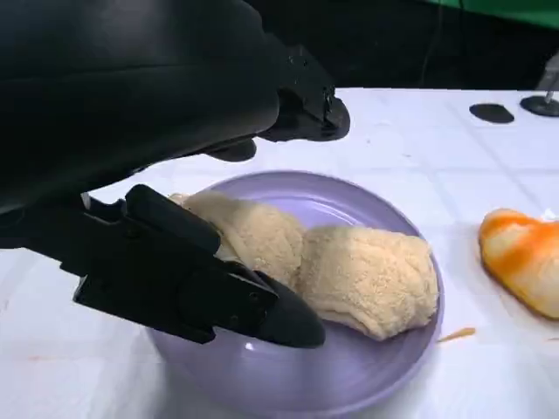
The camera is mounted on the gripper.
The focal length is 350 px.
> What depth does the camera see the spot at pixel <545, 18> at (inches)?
about 26.1 inches
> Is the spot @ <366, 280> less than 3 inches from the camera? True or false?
false
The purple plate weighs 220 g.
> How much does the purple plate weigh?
The purple plate weighs 220 g.
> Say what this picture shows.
The picture shows a black gripper over a purple plate with fuzzy, pale tan items on it, on a white surface.
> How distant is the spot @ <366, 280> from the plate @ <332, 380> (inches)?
about 2.4 inches
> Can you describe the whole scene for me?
A black robot gripper reaches in from the left over a round purple plate holding soft, pale tan items. The plate sits on a white surface, and a white and orange object lies to its right. The background is dark, with some green in the top right corner.
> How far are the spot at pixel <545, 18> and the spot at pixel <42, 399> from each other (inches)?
about 36.7 inches
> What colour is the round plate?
The round plate is purple.
